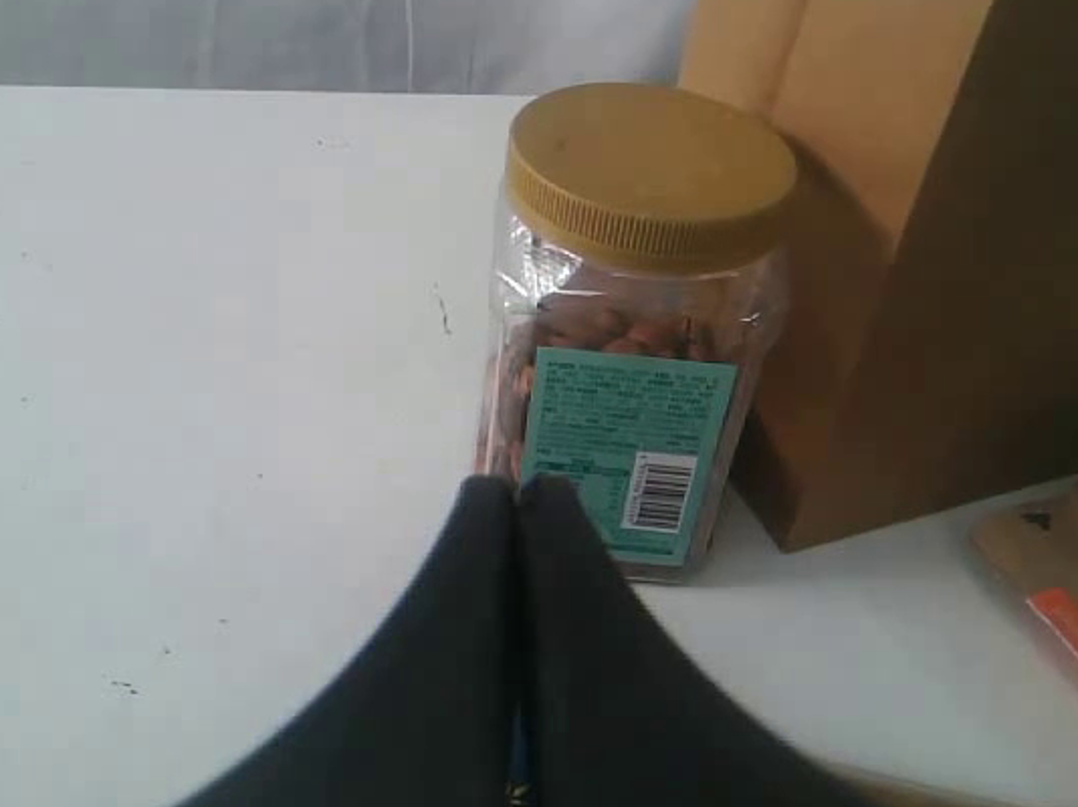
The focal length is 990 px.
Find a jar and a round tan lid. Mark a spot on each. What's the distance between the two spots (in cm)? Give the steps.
Jar: pixel (636, 279), depth ≈ 27.1 cm
Round tan lid: pixel (636, 176), depth ≈ 26.9 cm
Offset across the image ≈ 2.8 cm
Depth offset = 27.1 − 26.9 = 0.2 cm
Total distance = √(offset across the image² + depth offset²) = √(2.8² + 0.2²) = 2.8 cm
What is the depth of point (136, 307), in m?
0.48
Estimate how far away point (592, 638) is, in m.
0.08
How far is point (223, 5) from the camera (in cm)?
75.6
